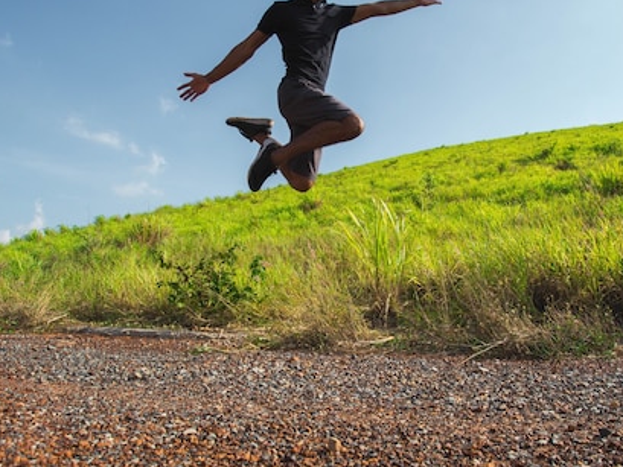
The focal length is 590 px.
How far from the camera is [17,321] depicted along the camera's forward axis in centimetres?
716

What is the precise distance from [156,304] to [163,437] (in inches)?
199

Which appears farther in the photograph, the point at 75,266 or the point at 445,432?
the point at 75,266

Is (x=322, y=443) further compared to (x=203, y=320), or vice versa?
(x=203, y=320)

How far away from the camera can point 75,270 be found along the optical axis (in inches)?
411

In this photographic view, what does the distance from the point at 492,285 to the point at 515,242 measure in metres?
0.73

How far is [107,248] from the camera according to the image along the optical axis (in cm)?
1384

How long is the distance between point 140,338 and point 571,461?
4822 millimetres

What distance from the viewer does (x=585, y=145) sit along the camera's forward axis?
1987 cm

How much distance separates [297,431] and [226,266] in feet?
17.9

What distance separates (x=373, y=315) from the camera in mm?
6114

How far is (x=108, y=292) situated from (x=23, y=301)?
961mm

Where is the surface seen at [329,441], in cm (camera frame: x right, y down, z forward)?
(7, 77, 216)

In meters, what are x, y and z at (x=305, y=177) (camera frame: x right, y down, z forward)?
(-0.04, -0.42, 4.37)

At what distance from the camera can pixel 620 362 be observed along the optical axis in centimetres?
378

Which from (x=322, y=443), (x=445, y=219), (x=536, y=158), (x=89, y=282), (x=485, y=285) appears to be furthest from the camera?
(x=536, y=158)

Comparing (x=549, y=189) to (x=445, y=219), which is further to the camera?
(x=549, y=189)

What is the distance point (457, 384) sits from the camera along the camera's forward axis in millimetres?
3348

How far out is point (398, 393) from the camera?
3176 mm

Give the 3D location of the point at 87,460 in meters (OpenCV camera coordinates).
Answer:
(-0.76, 0.77, 2.04)

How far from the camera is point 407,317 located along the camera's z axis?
5.44 m

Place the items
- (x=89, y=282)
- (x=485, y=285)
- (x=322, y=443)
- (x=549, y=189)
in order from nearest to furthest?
(x=322, y=443) < (x=485, y=285) < (x=89, y=282) < (x=549, y=189)

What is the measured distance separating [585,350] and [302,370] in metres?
2.06
